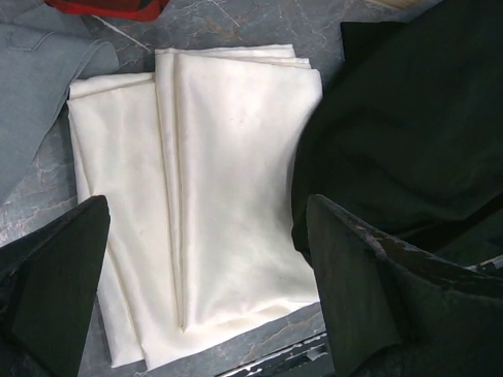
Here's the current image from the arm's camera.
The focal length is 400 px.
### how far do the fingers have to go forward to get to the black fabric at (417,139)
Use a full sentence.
The forward offset of the black fabric at (417,139) from the gripper's fingertips along the tool axis is 16.3 cm.

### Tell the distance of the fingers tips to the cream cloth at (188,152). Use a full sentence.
Measured at the fingertips, my distance to the cream cloth at (188,152) is 18.1 cm.

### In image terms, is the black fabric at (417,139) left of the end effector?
No

